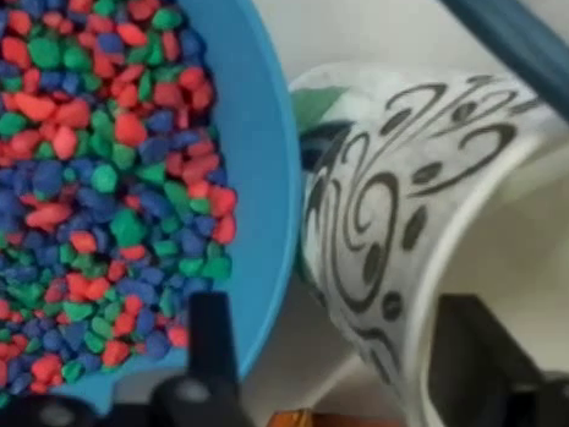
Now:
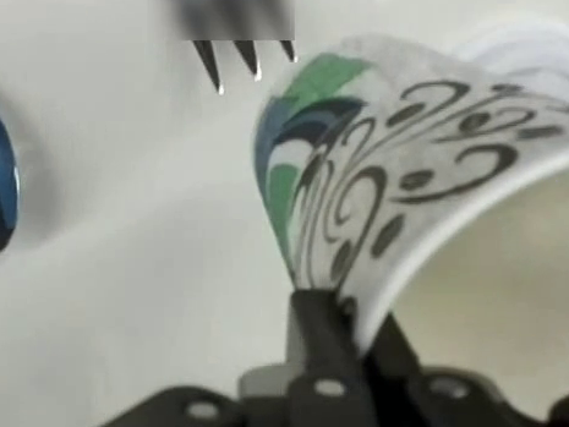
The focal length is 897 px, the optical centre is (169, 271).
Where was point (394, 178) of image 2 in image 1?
moved
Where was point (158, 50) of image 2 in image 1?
out of view
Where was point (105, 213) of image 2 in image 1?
out of view
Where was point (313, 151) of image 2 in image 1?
moved
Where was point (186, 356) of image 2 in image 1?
out of view
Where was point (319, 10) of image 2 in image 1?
out of view
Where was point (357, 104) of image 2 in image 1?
moved
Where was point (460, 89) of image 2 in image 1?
moved
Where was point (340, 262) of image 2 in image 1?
moved
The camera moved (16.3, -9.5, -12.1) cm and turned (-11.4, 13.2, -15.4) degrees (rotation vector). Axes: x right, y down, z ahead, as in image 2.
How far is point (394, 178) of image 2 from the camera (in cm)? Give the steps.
In image 1: it moved, so can't triangulate
Estimated depth ≈ 16.2 cm
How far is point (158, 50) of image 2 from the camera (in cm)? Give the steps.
In image 1: out of view, so can't triangulate
Estimated depth ≈ 35.0 cm
